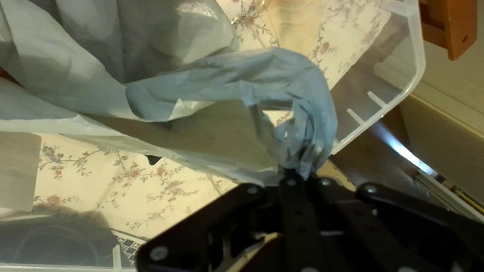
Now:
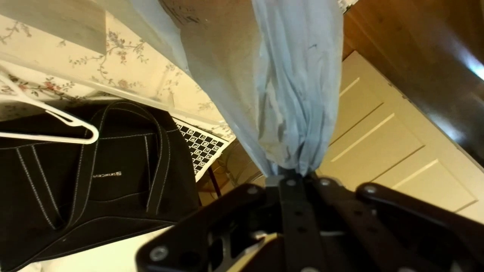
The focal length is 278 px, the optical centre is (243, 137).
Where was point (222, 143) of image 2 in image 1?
hidden
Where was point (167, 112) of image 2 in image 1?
[107, 225]
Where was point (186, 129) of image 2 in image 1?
[131, 242]
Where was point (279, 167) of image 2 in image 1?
on the gripper
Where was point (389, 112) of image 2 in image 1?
hidden
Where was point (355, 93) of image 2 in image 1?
hidden
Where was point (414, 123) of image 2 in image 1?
hidden
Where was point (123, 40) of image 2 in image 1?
[61, 155]
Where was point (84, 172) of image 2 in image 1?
out of view
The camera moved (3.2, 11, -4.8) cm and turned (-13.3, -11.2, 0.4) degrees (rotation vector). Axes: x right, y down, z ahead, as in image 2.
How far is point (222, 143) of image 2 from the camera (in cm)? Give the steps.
Match in image 1: hidden, so can't triangulate
Depth ≈ 85.2 cm
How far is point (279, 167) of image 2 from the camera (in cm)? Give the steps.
Match in image 1: it moves with the camera, so can't triangulate
Depth ≈ 14.3 cm
